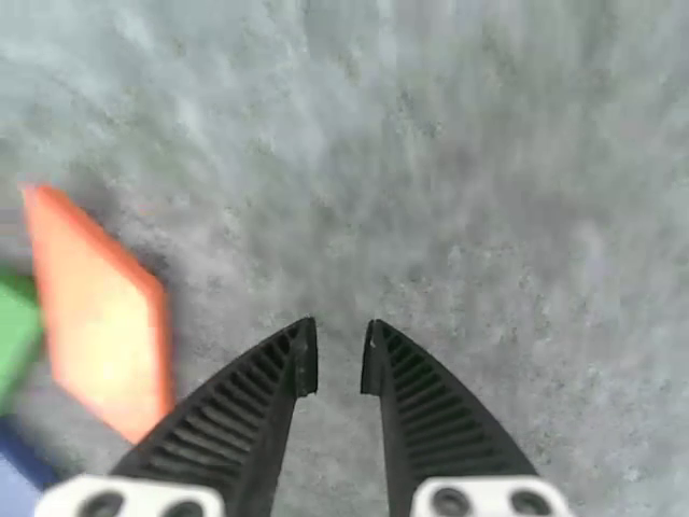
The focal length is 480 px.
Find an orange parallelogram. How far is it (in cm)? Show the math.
Pixel: (102, 312)
Opposite edges: (89, 215), (126, 440)
Size in pixels = sqrt((126 - 89)**2 + (440 - 215)**2) = 228 px
True size ~ 5.6 cm
Depth = focal length * true size / size in pixels = 480 * 5.6 / 228 = 11.8 cm
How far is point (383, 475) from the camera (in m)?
0.14
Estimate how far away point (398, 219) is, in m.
0.12
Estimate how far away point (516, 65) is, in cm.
11.5
